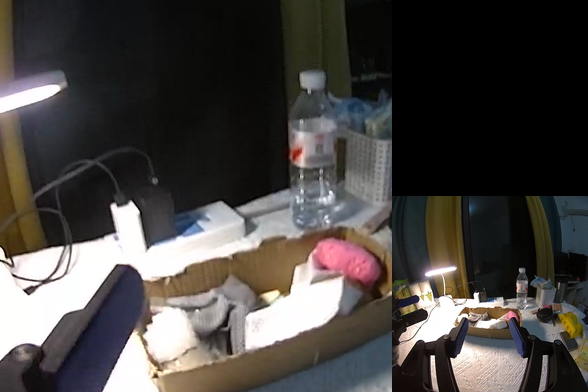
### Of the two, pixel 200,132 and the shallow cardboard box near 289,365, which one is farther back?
pixel 200,132

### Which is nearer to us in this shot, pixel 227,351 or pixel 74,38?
pixel 227,351

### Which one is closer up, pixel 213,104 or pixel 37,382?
pixel 37,382

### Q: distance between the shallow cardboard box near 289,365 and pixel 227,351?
5.7 centimetres

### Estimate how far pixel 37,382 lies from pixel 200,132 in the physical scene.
103.0 centimetres

